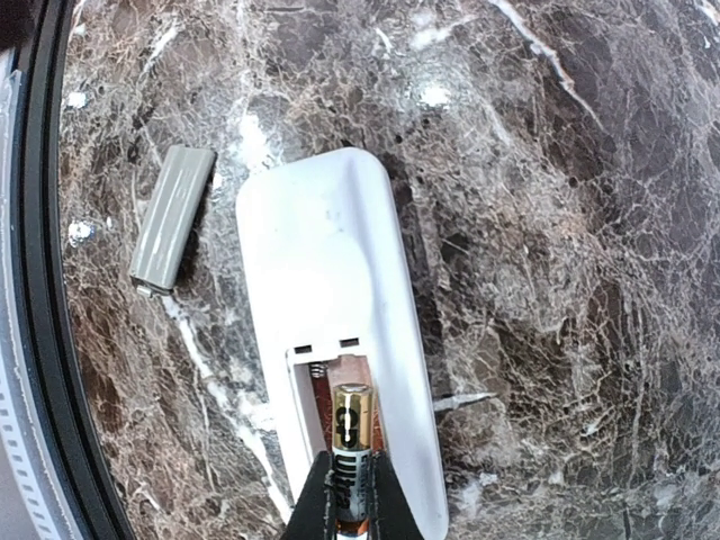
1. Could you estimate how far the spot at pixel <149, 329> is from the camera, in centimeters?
14.3 centimeters.
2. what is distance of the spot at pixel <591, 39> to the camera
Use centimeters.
10.5 centimeters.
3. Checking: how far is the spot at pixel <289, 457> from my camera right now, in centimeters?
11.1 centimeters.
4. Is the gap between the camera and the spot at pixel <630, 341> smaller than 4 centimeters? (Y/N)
N.
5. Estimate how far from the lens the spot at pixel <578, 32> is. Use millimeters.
106 millimeters.
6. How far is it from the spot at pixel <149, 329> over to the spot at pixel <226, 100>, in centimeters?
9.8 centimeters.
